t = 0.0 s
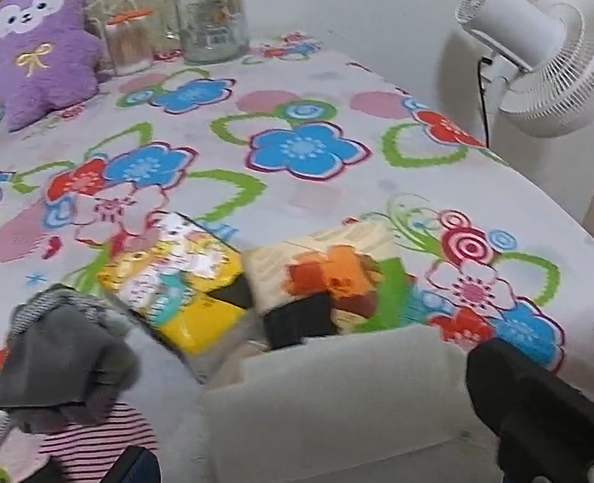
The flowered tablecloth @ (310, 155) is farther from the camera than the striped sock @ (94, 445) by 150 millimetres.
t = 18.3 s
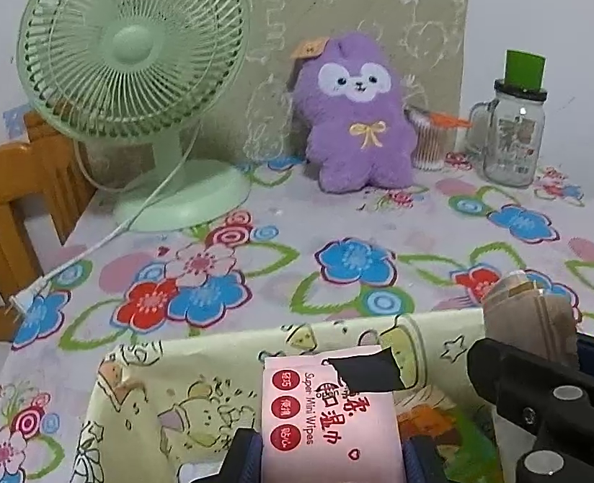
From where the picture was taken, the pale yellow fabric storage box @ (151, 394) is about 195 millimetres away.
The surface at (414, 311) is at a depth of 348 millimetres.
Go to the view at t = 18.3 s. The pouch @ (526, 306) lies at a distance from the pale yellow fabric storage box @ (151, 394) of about 167 millimetres.
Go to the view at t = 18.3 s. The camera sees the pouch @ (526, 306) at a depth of 119 millimetres.
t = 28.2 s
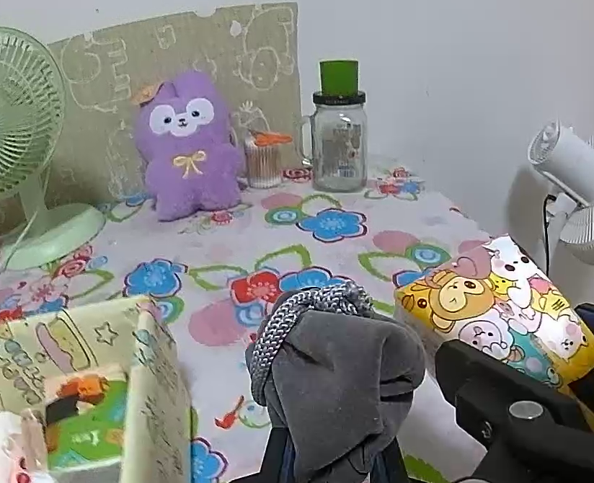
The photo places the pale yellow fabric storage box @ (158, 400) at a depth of 203 millimetres.
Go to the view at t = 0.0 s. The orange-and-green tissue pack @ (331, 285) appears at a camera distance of 147 millimetres.
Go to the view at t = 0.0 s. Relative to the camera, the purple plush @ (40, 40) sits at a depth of 416 millimetres.
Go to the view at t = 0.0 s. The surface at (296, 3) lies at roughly 621 millimetres from the camera.
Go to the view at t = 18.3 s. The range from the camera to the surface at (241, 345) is 187 millimetres.
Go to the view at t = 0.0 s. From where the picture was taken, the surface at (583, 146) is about 990 millimetres away.
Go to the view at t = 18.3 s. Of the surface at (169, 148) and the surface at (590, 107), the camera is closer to the surface at (169, 148).
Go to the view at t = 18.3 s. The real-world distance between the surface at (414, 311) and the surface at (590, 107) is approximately 625 millimetres.
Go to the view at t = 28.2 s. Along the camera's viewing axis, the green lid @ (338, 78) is 578 millimetres out.
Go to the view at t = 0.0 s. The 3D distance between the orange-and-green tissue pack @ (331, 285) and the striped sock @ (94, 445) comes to 110 millimetres.
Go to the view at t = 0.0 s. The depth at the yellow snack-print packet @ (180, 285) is 173 millimetres.
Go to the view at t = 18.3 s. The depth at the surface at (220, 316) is 356 millimetres.
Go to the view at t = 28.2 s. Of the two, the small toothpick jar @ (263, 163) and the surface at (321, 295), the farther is the small toothpick jar @ (263, 163).
